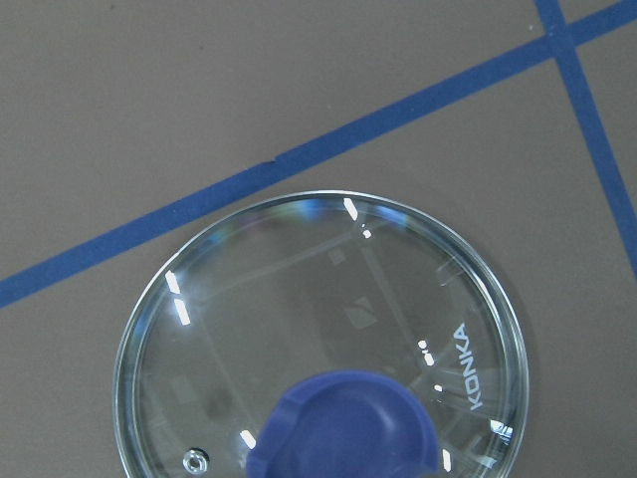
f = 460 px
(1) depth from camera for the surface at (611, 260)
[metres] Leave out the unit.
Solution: 0.210
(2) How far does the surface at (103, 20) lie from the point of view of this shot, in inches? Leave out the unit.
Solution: 7.2
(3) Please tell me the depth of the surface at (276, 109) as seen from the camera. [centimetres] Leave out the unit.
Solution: 19.2
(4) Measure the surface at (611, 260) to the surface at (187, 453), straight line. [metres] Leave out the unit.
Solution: 0.209
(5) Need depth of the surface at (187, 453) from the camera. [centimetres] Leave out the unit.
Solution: 20.1
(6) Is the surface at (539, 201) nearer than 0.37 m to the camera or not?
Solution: Yes
